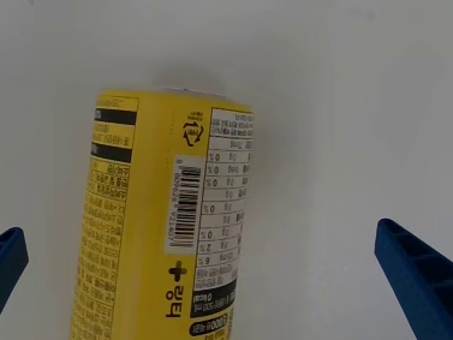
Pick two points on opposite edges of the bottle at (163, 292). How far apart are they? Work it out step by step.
Physical size ≈ 6.0 cm
Endpoints: (76, 283), (235, 300)
Size in the image = √((235 − 76)² + (300 − 283)²) = 160 px
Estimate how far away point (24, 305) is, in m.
0.212
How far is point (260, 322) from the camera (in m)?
0.221
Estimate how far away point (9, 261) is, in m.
0.127
